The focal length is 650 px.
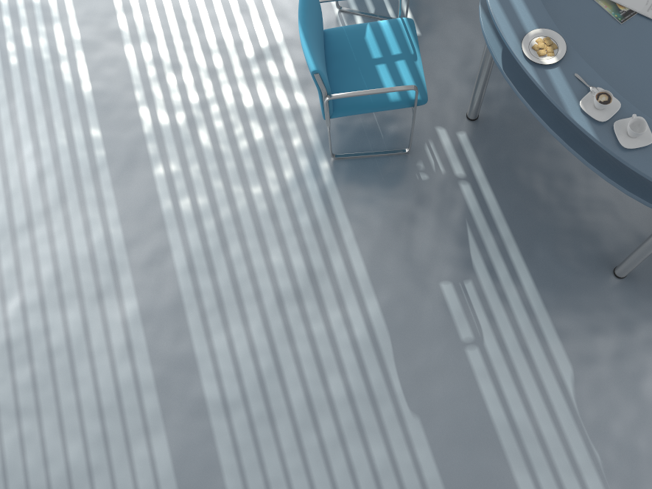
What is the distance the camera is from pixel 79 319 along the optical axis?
10.0 ft

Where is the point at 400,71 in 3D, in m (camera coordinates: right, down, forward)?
(0.34, -0.79, 2.98)

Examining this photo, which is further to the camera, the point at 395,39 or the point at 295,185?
the point at 295,185

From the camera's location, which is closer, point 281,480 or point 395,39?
point 281,480

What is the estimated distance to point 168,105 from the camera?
347 cm

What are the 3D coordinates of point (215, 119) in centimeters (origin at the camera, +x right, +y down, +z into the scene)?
(-57, -65, 342)

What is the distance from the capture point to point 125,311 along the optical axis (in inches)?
120

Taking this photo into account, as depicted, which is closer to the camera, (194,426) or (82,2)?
(194,426)

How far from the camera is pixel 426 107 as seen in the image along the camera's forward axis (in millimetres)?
3378

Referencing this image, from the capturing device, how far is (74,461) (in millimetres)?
2811

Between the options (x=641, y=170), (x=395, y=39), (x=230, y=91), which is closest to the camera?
(x=641, y=170)

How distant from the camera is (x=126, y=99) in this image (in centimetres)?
350

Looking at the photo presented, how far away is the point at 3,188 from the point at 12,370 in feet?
3.12

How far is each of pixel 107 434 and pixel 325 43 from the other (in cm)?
203

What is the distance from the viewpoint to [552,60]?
2.36 metres

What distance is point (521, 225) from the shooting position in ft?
10.2

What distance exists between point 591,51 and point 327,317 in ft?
5.12

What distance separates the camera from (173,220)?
10.5ft

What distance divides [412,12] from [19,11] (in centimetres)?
222

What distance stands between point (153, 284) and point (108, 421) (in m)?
0.65

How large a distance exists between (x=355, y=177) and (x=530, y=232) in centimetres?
89

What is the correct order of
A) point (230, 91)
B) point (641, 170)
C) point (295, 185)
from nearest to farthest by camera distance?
point (641, 170), point (295, 185), point (230, 91)

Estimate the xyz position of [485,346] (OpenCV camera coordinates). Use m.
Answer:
(0.71, 0.46, 2.90)
